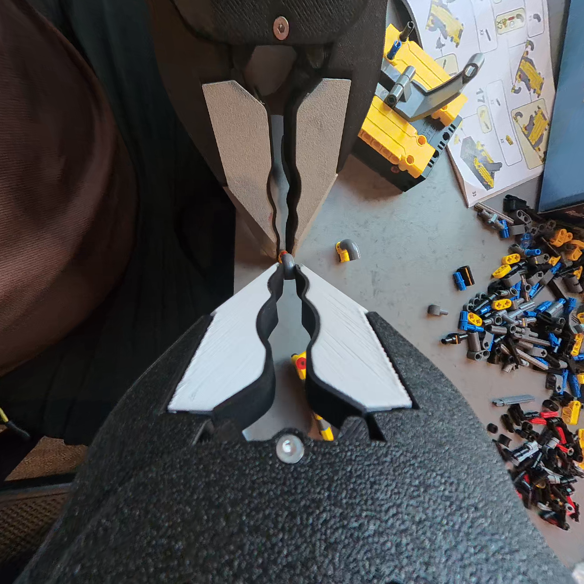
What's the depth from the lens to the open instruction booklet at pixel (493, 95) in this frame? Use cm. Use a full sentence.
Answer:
The open instruction booklet at pixel (493, 95) sits 21.0cm from the camera.
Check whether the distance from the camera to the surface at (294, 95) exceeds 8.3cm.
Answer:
Yes.
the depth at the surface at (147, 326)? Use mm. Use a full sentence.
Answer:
The surface at (147, 326) sits 243mm from the camera.
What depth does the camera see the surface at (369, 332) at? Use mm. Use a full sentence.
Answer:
The surface at (369, 332) lies at roughly 88mm from the camera.
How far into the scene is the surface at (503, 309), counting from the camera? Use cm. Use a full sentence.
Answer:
From the lens, the surface at (503, 309) is about 21.1cm away.
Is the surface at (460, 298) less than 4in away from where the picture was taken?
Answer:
No.
